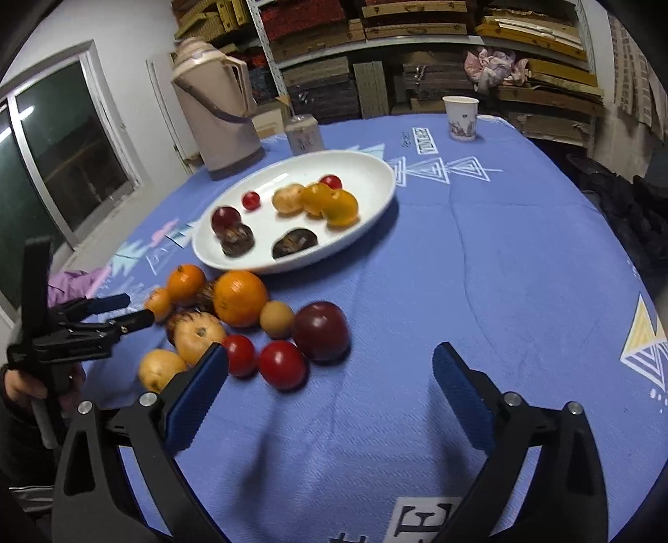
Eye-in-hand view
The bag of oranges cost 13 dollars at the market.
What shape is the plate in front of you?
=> Oval
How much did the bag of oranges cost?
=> 13 dollars
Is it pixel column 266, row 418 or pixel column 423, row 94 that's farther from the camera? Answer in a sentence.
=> Given pixel column 266, row 418 and pixel column 423, row 94, the farther one from the lens is pixel column 423, row 94.
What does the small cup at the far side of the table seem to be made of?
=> Paper
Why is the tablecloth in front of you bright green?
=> The tablecloth isn't green; it is blue with some printed patterns.
